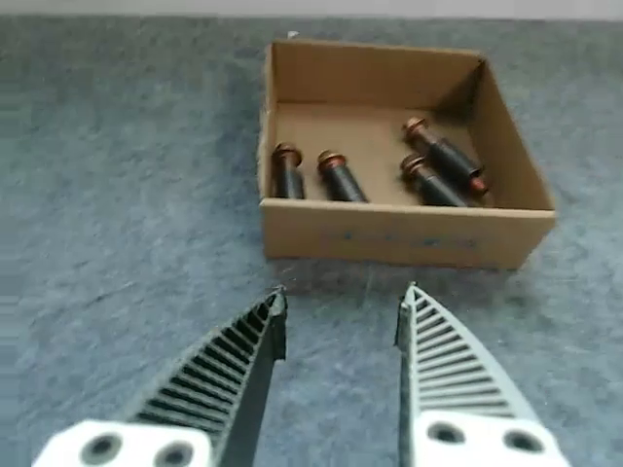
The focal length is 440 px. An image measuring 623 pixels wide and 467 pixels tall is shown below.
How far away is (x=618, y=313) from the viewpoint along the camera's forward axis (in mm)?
247

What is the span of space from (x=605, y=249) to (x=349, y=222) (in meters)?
0.171

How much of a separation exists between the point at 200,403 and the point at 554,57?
454mm

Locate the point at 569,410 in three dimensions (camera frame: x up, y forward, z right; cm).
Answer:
(-8.6, 21.3, 12.5)

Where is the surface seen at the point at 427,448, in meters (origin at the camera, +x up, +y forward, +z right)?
(-0.036, 0.073, 0.019)

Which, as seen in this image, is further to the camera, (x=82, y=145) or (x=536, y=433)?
(x=82, y=145)

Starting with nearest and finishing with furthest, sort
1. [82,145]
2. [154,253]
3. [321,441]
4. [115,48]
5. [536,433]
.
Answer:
[536,433]
[321,441]
[154,253]
[82,145]
[115,48]

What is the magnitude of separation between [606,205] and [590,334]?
0.106 meters

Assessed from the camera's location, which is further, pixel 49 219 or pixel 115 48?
pixel 115 48

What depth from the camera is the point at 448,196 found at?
27.4 centimetres

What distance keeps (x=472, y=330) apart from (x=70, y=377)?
0.204m

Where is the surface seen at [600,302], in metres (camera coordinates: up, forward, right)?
(-0.039, 0.251, 0.164)

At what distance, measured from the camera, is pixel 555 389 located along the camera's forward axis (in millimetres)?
219

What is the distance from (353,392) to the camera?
0.213 meters

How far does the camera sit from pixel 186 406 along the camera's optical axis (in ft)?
0.280

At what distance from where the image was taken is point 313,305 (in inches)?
9.47

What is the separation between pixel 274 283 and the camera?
0.813 ft

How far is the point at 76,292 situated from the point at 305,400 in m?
0.136

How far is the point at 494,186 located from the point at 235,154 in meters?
0.179

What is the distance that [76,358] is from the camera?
0.216m

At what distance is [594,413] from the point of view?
0.212m

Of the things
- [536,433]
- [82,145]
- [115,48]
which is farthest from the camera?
[115,48]

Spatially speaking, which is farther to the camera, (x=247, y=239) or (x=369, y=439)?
(x=247, y=239)
